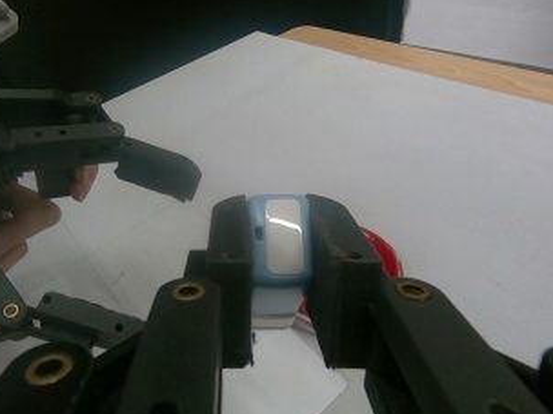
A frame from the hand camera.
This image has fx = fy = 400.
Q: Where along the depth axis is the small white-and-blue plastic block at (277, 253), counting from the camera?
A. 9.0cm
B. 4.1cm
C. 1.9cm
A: A
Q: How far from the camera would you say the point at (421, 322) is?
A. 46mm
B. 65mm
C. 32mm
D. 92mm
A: B
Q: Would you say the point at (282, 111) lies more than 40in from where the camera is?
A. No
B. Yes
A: A
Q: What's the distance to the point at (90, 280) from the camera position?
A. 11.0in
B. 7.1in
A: A
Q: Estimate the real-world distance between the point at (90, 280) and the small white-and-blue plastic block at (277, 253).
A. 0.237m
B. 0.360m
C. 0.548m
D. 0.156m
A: A
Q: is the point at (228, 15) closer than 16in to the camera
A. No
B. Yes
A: A
